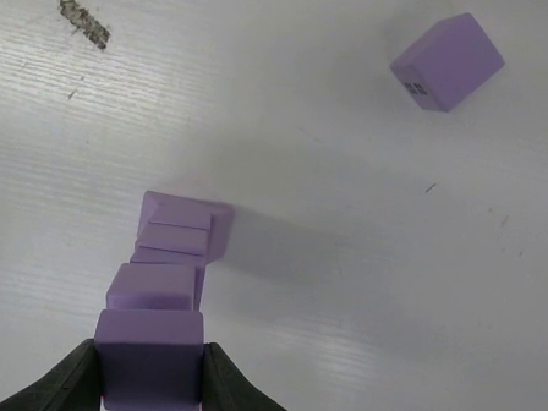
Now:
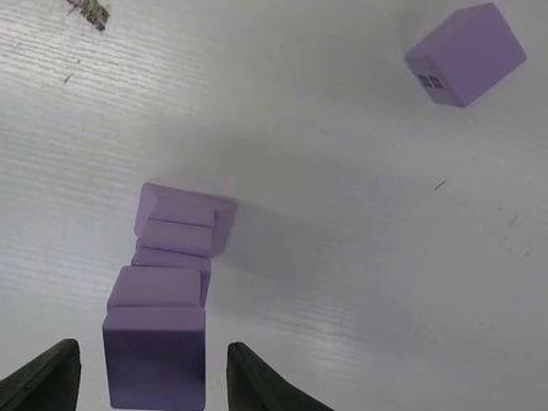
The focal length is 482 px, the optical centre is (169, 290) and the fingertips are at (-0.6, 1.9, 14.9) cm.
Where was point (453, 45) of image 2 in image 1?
[433, 54]
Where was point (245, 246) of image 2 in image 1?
[245, 250]
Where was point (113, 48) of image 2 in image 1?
[114, 65]
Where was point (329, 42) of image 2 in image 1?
[318, 54]
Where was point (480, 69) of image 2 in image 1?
[460, 75]
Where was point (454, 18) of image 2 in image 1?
[435, 29]
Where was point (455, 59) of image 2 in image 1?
[436, 66]
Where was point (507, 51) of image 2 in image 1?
[485, 59]
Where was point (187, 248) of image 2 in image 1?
[183, 249]
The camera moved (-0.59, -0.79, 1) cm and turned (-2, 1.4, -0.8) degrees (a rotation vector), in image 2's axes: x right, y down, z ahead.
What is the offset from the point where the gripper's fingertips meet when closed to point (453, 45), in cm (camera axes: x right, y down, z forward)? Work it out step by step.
Match in image 1: (433, 54)
Lens distortion: small
Corrected for the turn = (433, 54) rotated by (2, -1.4, 0.8) degrees = (426, 40)
Shift in x = 426 - 453 = -27 px
Pixels from centre = 426 - 169 = 257 px
Depth = (focal length × move right - pixels from centre × move ahead) / shift = (482 × (-0.59) - 257 × 1) / (-27) = (-284.38 - 257) / (-27) = -541.38 / (-27) = 20.1 cm
Right of the camera ≈ 12.0 cm
Down from the camera ≈ -10.4 cm
From the fingertips = (right, down, depth) - fingertips = (12.0, -10.4, 20.1) - (-0.6, 1.9, 14.9) = (12.6, -12.3, 5.2) cm
If I closed now, would that point be between the fingertips? no
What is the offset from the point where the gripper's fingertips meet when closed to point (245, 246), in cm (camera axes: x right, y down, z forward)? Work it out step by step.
Match in image 1: (245, 250)
Lens distortion: small
Corrected for the turn = (245, 250) rotated by (2, -1.4, 0.8) degrees = (234, 234)
Shift in y = 234 - 246 = -12 px
Pixels from centre = 234 - 290 = -56 px
Depth = (focal length × move down - pixels from centre × move ahead) / shift = (482 × (-0.79) - (-56) × 1) / (-12) = (-380.78 - (-56)) / (-12) = -324.78 / (-12) = 27.1 cm
Right of the camera = (x - centre x) × depth / focal length = (245 - 169) × 27.1 / 482 = 4.3 cm
Down from the camera = (y - centre y) × depth / focal length = (246 - 290) × 27.1 / 482 = -2.5 cm
From the fingertips = (right, down, depth) - fingertips = (4.3, -2.5, 27.1) - (-0.6, 1.9, 14.9) = (4.9, -4.4, 12.2) cm
If I closed now, would that point be between the fingertips? no
